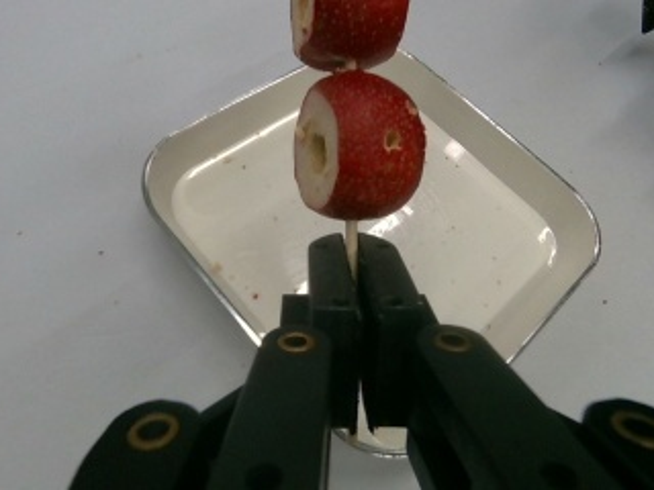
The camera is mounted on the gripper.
Between the spot at pixel (121,137) and the spot at pixel (370,101), how far is it? (Unit: cm)
15.2 centimetres
For this photo, is the spot at pixel (370,101) or the spot at pixel (139,374) closer to the camera?
the spot at pixel (370,101)
Report the depth value at the spot at pixel (505,246). (Unit: cm)
19.9 centimetres
distance from the spot at pixel (524,325) to the spot at pixel (84,380)? (Unit: cm)
16.2 centimetres
What's the distance from my viewpoint to the spot at pixel (524,325)? (Unit: cm)
17.6 centimetres
